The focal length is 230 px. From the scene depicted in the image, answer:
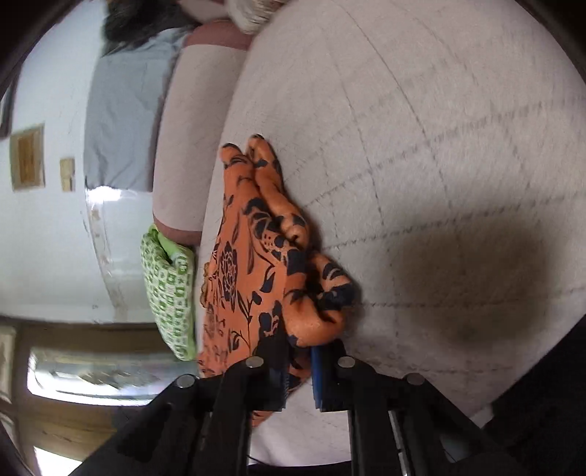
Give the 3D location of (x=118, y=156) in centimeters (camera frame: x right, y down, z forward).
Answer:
(-66.3, -37.8, 57.5)

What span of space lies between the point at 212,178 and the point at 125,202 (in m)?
0.61

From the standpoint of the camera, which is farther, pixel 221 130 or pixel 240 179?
pixel 221 130

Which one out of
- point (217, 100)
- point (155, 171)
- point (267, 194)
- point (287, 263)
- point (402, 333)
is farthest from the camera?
point (155, 171)

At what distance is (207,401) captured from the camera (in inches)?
2.50

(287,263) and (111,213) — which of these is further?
(111,213)

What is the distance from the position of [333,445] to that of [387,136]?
0.706ft

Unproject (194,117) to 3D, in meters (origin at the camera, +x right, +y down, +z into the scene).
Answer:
(-0.289, -0.398, 0.501)

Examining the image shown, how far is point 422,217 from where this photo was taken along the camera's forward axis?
3.42 inches

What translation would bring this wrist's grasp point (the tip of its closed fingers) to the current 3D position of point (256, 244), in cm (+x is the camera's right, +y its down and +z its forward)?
(-2.7, -4.5, 1.7)

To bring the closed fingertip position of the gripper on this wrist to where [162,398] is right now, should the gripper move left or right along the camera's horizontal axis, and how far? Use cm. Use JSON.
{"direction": "left", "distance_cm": 4.5}

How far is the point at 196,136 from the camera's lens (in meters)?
0.54

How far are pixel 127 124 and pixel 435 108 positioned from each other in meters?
0.88

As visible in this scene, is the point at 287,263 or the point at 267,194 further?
the point at 267,194

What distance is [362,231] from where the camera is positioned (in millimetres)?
120

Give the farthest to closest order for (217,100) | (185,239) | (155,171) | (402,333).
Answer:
(185,239), (155,171), (217,100), (402,333)

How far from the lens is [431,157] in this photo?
7.9 cm

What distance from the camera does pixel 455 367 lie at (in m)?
0.07

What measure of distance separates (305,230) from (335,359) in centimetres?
7.8

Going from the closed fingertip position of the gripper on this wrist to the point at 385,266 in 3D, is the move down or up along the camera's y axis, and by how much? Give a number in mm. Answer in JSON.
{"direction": "up", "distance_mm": 32}

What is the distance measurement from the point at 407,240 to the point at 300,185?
0.344 feet

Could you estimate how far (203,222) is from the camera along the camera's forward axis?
0.74 m

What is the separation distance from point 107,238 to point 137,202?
0.981 ft

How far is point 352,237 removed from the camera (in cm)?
12.6

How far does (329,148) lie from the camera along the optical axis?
141mm

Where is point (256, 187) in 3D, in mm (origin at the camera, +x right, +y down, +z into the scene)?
(-31, -55, 168)

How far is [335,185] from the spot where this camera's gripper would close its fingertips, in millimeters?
87
